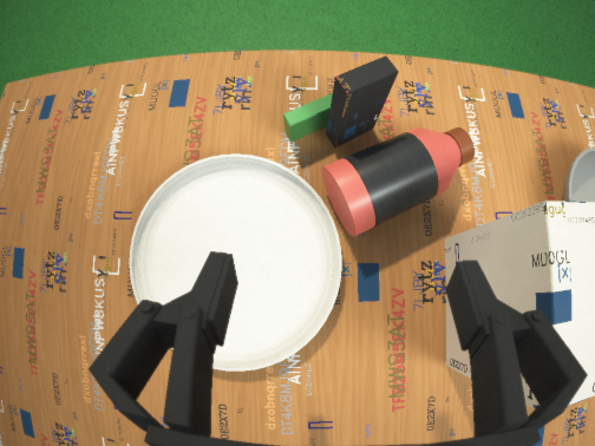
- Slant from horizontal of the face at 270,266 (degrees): 0
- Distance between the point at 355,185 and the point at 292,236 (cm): 6.9
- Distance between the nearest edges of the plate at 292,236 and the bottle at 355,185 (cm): 0.7
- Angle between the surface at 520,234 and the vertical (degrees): 0
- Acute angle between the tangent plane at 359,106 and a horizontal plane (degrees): 90
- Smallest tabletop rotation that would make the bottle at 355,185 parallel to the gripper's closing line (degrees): 28
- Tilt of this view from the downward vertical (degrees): 10
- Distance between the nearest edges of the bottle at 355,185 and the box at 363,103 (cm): 1.9
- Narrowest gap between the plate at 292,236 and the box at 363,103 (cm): 4.0
